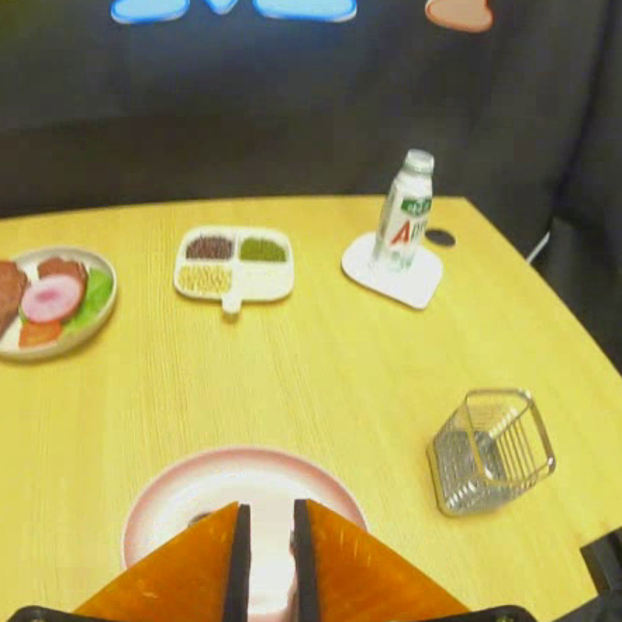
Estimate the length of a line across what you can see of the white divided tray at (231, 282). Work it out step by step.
Physical size ~ 17.2 cm
Opposite edges: (173, 269), (294, 269)
Size in pixels = 294 - 173 = 121 px
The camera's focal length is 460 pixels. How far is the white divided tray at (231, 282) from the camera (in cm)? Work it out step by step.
Distance = focal length * physical size / size in pixels = 460 * 17.2 / 121 = 65.4 cm
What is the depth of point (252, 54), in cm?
57.1
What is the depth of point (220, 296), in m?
0.590
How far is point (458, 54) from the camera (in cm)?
61.3
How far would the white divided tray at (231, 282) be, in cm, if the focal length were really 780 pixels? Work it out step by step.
Distance = focal length * physical size / size in pixels = 780 * 17.2 / 121 = 110.9 cm
